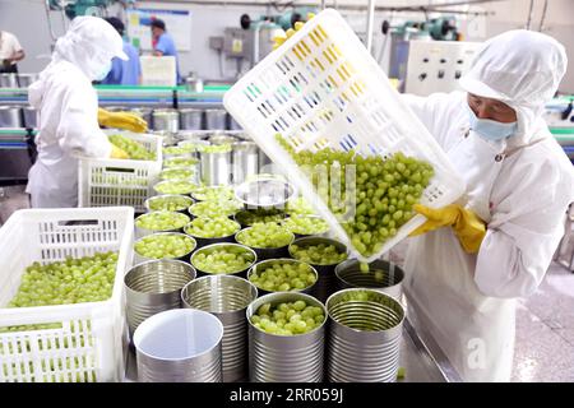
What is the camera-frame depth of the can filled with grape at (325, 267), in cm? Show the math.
Opposite edges: (320, 236), (321, 301)
True size across the view ≈ 19.9 cm
Size in pixels = √((321 − 320)² + (301 − 236)²) = 65 px
Focal length ≈ 440 px
Distance = focal length × true size ÷ size in pixels = 440 × 19.9 ÷ 65 = 134.7 cm
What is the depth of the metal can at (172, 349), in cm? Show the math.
Opposite edges: (132, 340), (222, 340)
True size across the view ≈ 20.8 cm
Size in pixels = 222 − 132 = 90 px
Distance = focal length × true size ÷ size in pixels = 440 × 20.8 ÷ 90 = 101.7 cm
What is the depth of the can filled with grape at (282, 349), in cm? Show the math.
Opposite edges: (287, 291), (286, 382)
True size across the view ≈ 20.2 cm
Size in pixels = √((287 − 286)² + (382 − 291)²) = 91 px
Distance = focal length × true size ÷ size in pixels = 440 × 20.2 ÷ 91 = 97.7 cm
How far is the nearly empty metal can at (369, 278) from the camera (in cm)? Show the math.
Opposite edges: (334, 269), (402, 282)
True size across the view ≈ 20.5 cm
Size in pixels = √((402 − 334)² + (282 − 269)²) = 69 px
Distance = focal length × true size ÷ size in pixels = 440 × 20.5 ÷ 69 = 130.7 cm
